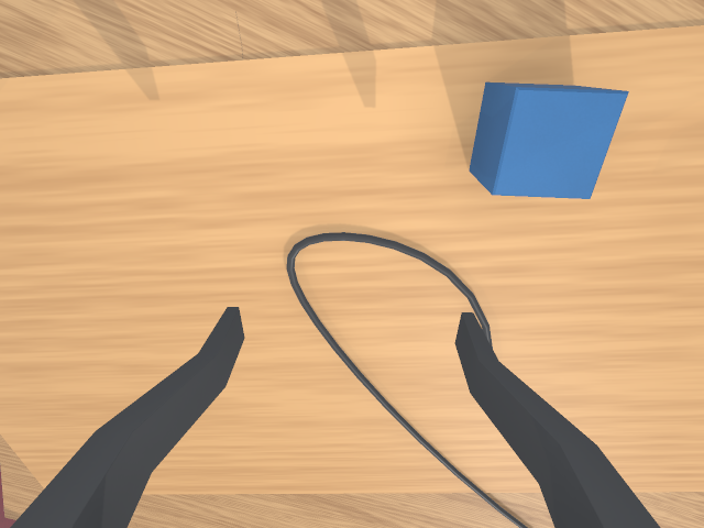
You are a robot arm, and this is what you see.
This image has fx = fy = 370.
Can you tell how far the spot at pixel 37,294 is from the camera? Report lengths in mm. 214 millimeters.
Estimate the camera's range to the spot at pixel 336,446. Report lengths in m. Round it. 0.27 meters.
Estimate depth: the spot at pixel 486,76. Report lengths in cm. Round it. 15 centimeters.
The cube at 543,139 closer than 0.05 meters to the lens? No.
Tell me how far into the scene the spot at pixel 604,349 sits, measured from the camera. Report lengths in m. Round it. 0.22 meters.
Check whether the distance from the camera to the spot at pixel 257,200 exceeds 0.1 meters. Yes.
